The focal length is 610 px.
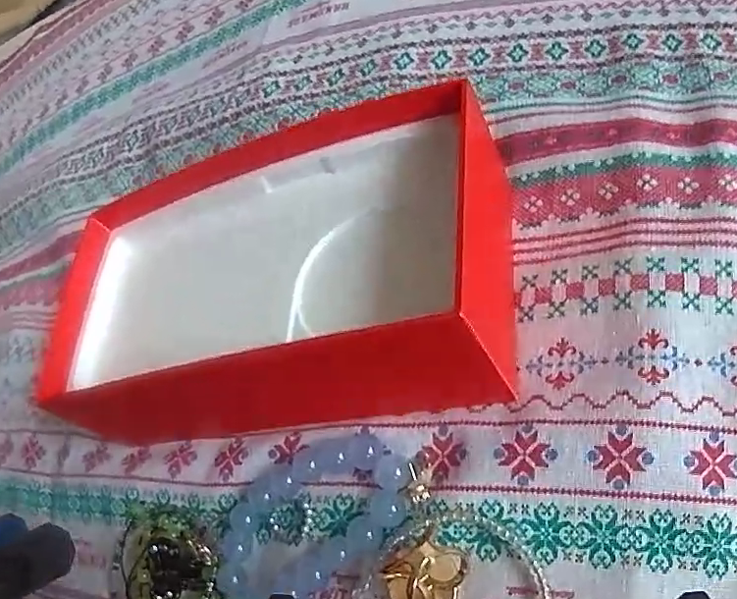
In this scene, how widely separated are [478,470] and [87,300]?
183 mm

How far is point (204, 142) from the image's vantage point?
319 millimetres

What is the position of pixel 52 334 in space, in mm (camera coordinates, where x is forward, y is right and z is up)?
(231, -134, -7)

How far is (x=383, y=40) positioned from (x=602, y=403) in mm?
225

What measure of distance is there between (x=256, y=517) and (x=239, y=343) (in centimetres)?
6.2

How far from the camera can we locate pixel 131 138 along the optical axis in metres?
0.359

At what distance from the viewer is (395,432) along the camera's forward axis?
197mm

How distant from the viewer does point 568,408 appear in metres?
0.173

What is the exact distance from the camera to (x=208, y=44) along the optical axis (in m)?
0.393

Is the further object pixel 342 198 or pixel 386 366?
pixel 342 198

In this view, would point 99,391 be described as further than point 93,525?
No

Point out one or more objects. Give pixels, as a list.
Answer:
- blue bracelet (317, 529)

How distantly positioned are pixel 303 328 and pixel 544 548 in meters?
0.102

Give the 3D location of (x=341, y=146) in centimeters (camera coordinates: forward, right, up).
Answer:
(21.8, -1.1, 5.6)

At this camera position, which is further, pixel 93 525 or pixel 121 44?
pixel 121 44

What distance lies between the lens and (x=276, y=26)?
0.351m

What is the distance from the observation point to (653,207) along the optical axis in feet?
0.625

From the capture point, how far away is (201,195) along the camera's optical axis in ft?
0.801
